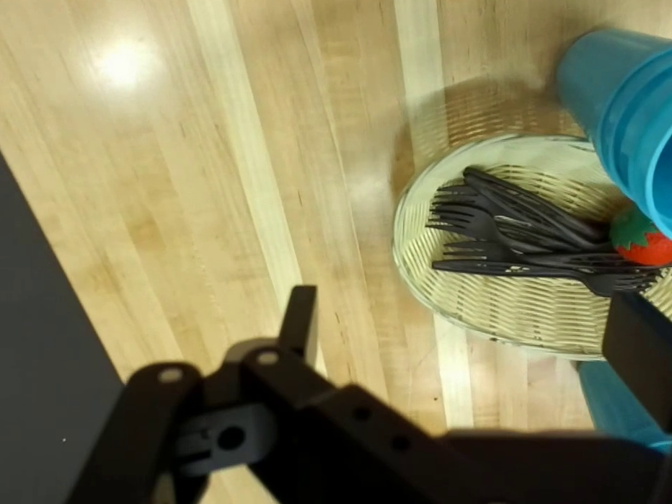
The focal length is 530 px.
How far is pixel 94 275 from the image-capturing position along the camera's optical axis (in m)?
0.466

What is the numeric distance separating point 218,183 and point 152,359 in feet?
0.657

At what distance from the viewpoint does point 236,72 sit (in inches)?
14.49

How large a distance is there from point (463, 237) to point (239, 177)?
7.04 inches

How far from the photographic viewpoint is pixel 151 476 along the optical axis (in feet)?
0.269

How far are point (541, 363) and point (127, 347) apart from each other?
1.251 ft

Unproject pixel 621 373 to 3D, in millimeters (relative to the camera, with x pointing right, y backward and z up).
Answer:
(82, -148, -35)

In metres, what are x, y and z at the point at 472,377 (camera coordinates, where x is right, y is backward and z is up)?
(0.128, -0.488, -0.117)

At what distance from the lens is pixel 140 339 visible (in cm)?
49.9

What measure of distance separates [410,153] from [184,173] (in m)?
0.172

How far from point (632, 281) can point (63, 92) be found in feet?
1.427

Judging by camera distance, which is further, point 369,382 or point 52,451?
point 52,451

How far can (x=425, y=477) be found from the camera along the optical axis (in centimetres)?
7.3

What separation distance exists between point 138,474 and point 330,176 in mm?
330

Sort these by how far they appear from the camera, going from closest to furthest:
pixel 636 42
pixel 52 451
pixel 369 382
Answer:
pixel 636 42
pixel 369 382
pixel 52 451

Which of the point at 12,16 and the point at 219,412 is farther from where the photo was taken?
the point at 12,16

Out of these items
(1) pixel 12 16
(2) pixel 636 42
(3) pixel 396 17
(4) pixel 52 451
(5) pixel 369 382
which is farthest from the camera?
(4) pixel 52 451

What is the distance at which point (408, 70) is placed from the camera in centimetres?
35.4

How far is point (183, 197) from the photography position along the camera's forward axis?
42.0cm

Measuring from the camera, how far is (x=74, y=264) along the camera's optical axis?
0.463 meters

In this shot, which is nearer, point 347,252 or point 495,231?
point 495,231

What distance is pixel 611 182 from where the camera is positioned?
36.9 centimetres

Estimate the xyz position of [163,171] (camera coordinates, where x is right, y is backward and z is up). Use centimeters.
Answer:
(-13.1, -41.1, 6.1)
